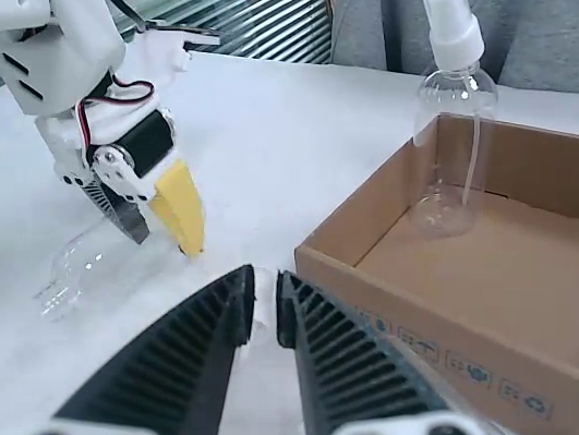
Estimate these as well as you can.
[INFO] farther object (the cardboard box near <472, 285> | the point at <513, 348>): The cardboard box near <472, 285>.
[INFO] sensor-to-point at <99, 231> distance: 35 cm.
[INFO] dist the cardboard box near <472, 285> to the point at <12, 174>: 38 cm.
